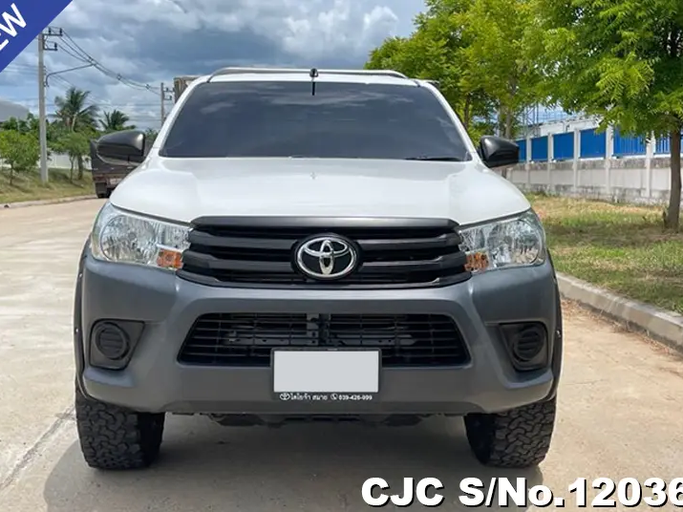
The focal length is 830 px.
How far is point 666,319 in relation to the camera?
19.8 feet

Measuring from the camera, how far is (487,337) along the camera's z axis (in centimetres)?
284

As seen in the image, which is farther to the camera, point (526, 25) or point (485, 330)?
point (526, 25)

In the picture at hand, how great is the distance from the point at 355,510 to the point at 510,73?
64.6 feet

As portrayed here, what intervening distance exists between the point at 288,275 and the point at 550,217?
1367 centimetres

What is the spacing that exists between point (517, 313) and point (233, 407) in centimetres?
103

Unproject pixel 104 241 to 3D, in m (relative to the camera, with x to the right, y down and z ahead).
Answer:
(-0.87, -0.05, 3.06)

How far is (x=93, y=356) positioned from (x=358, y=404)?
0.95 metres

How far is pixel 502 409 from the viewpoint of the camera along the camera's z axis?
2.95 m

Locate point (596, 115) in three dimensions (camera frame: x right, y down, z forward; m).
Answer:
(3.53, -1.95, 11.53)

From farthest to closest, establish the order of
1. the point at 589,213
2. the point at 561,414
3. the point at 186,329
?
1. the point at 589,213
2. the point at 561,414
3. the point at 186,329

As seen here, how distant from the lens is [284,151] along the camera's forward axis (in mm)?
4035

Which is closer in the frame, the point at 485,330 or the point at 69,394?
the point at 485,330

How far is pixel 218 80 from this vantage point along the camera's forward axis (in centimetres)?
465

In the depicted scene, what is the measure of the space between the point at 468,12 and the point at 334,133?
2389cm

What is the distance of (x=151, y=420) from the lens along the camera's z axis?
3424mm

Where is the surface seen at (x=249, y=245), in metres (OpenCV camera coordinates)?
(-0.31, -0.04, 2.84)

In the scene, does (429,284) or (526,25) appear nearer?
(429,284)

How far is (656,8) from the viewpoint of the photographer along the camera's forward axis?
10.5 metres

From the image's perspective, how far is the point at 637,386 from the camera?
4921 millimetres

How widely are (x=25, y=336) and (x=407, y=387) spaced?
423 cm

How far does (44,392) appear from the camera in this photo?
474 centimetres

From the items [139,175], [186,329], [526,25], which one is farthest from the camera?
[526,25]
